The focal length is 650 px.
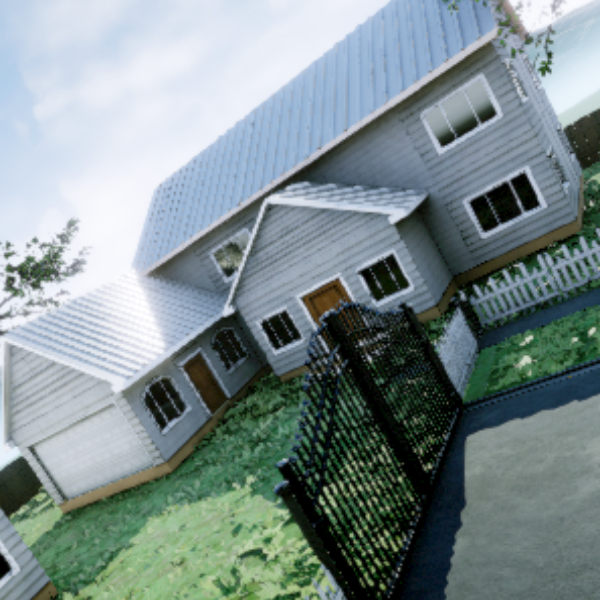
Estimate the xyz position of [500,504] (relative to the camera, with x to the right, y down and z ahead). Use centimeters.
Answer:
(283, 299, 960)

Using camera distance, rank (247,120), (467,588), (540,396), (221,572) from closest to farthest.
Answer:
(467,588)
(221,572)
(540,396)
(247,120)

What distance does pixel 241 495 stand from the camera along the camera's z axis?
47.8ft

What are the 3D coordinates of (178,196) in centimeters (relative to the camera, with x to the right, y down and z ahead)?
(-546, -437, 2897)

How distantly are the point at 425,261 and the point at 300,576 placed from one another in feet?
43.4

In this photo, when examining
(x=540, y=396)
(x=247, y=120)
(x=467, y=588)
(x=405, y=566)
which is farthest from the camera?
(x=247, y=120)

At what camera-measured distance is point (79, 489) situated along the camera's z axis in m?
21.8

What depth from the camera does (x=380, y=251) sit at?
68.3 ft

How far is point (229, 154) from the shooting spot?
28.0 m

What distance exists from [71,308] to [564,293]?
621 inches

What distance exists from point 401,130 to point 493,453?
1384cm

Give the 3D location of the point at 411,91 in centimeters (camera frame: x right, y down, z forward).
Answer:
(307, -600, 2165)

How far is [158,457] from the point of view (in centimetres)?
1981

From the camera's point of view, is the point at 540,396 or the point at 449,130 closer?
the point at 540,396

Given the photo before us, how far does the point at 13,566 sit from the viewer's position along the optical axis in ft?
44.6

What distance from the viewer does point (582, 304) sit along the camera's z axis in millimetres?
15871

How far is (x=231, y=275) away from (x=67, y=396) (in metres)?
8.62

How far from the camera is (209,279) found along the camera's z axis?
26587 mm

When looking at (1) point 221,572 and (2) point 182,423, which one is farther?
(2) point 182,423

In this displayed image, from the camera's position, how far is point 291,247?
2173 centimetres

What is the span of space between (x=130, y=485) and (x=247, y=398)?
5.27 metres

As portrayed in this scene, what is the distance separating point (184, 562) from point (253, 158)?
1739cm

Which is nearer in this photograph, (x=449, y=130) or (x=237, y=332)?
(x=449, y=130)
